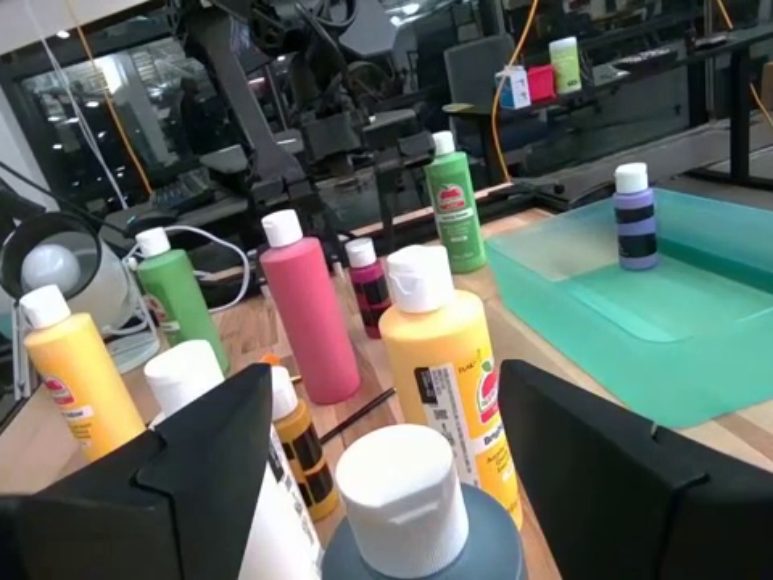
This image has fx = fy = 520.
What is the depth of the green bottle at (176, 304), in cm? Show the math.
True size ≈ 4.9 cm
Edges: (154, 313), (202, 294)
Size in the image = sqrt((202 - 154)^2 + (313 - 294)^2) = 52 px
Depth = focal length * true size / size in the image = 520 * 4.9 / 52 = 49.0 cm
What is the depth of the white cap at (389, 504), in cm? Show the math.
True size ≈ 2.8 cm
Edges: (347, 515), (460, 488)
Size in the image = sqrt((460 - 347)^2 + (515 - 488)^2) = 116 px
Depth = focal length * true size / size in the image = 520 * 2.8 / 116 = 12.6 cm
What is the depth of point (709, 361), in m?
0.307
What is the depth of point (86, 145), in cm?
371.7
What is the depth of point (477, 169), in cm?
348.6
